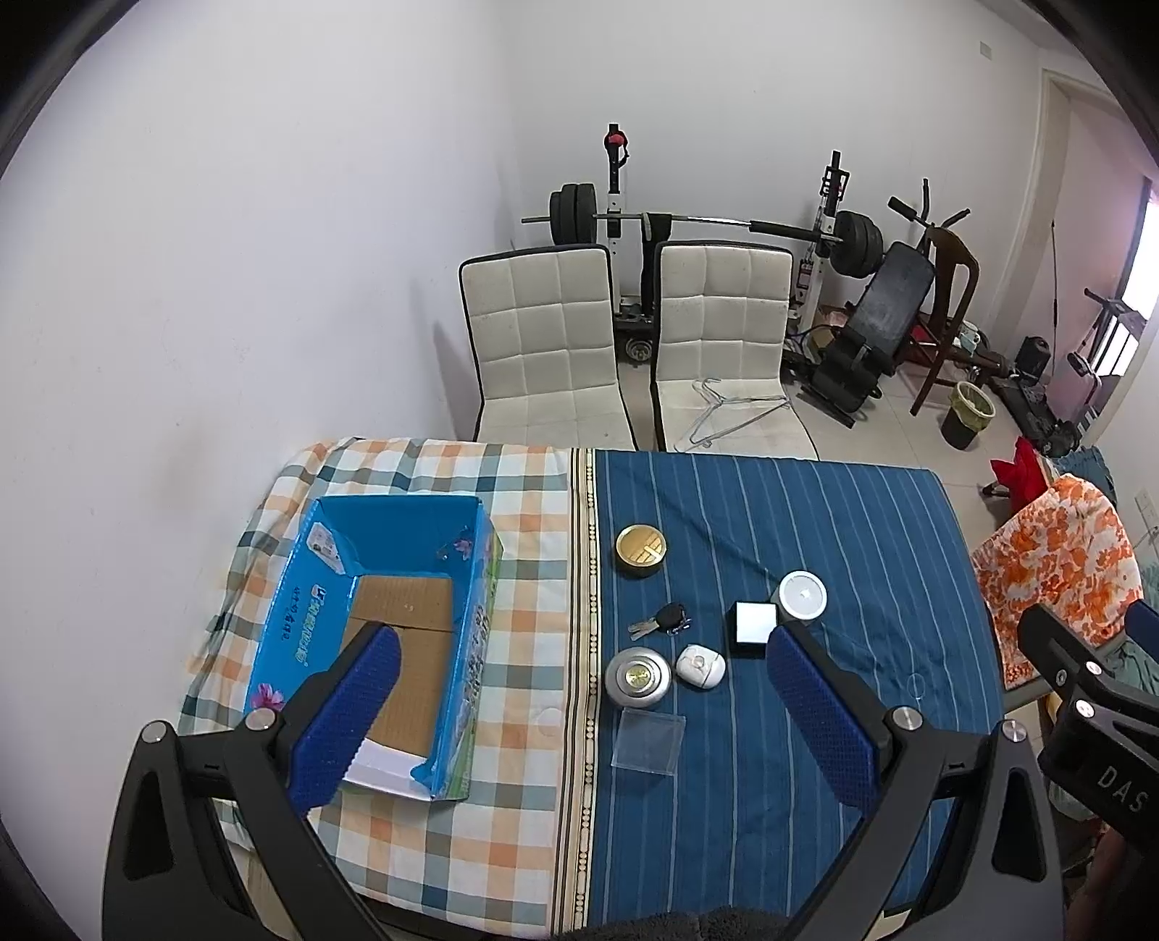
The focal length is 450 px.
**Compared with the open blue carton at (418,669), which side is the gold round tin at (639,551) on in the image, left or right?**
right

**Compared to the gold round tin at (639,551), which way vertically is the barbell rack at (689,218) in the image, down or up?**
up

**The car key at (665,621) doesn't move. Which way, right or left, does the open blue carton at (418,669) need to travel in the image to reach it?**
right

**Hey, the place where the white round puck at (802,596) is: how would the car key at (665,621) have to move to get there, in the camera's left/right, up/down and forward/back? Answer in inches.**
right 6.8 in, up 1.1 in, back 0.9 in

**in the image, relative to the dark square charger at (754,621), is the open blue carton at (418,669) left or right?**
left

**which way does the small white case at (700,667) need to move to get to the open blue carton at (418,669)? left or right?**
left

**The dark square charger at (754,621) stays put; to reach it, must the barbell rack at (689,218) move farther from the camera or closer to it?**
closer

